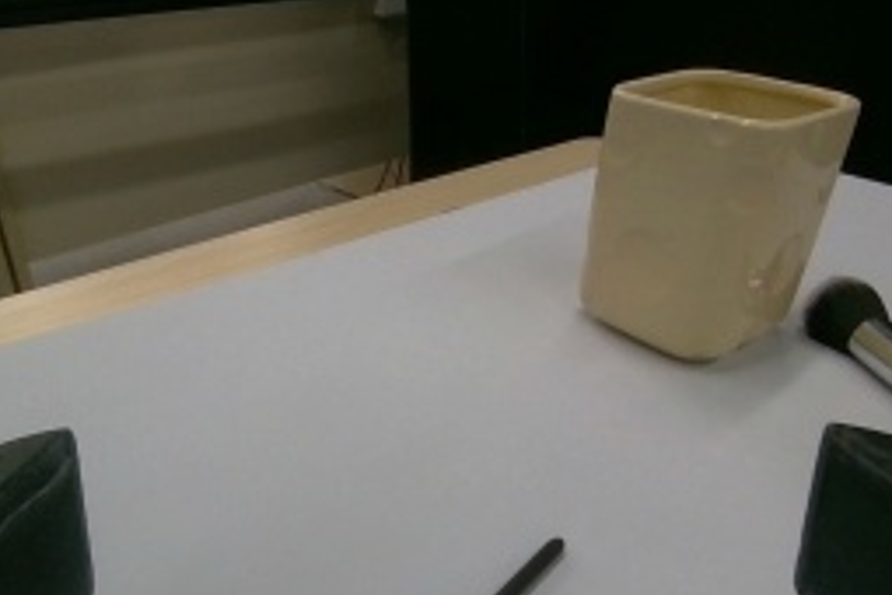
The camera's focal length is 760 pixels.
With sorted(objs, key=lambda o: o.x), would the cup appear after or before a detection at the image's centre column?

after

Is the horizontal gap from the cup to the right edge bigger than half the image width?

no

